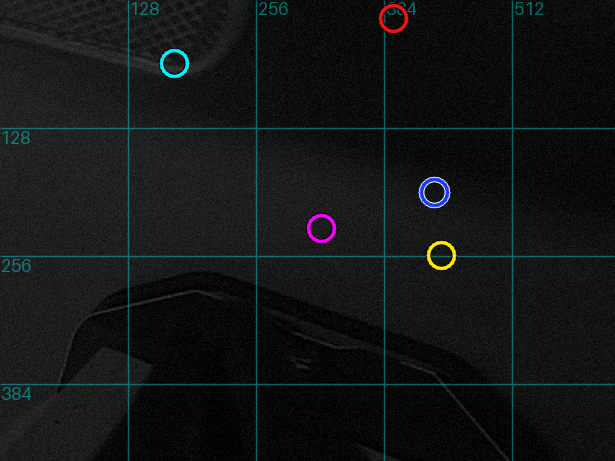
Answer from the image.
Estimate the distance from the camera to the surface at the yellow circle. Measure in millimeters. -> 1030
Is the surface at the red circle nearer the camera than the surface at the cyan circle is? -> No
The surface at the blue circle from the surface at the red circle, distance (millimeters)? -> 208
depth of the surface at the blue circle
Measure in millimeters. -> 1028
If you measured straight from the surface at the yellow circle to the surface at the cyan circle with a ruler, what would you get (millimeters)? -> 834
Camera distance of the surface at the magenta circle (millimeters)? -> 1064
